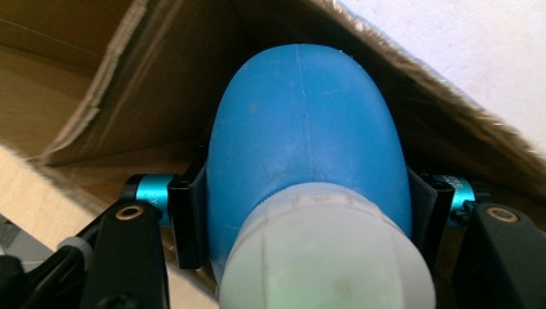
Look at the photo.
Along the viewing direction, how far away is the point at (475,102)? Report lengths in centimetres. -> 23.0 cm
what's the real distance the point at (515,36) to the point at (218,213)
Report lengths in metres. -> 0.276 m
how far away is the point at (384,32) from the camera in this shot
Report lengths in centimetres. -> 23.2 cm
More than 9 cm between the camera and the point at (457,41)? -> yes
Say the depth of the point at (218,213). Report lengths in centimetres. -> 8.2 cm
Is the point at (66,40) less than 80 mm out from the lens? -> no
